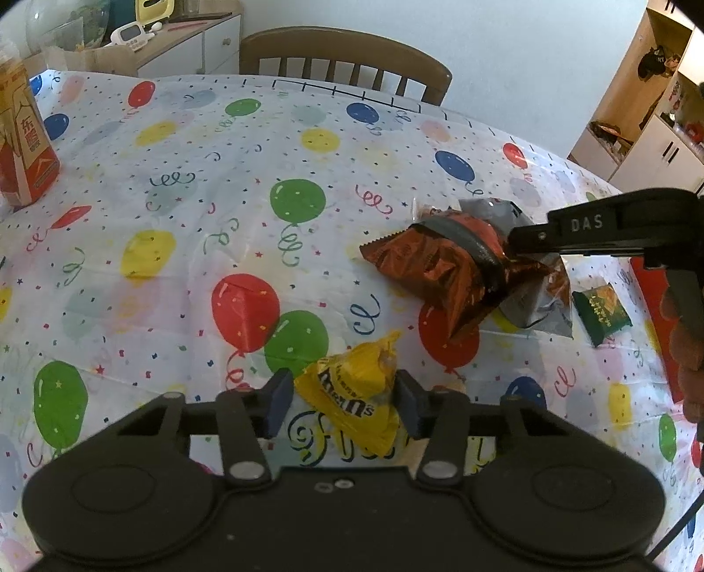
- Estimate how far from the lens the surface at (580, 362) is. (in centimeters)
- about 20.8 cm
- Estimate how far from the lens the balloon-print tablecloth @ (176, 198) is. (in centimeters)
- about 22.0 cm
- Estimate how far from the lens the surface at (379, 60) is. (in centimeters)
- about 55.3 cm
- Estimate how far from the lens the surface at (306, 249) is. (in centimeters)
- about 21.5 cm
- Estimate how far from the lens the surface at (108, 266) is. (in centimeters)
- about 17.7 cm
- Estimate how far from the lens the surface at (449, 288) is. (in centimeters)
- about 17.5 cm
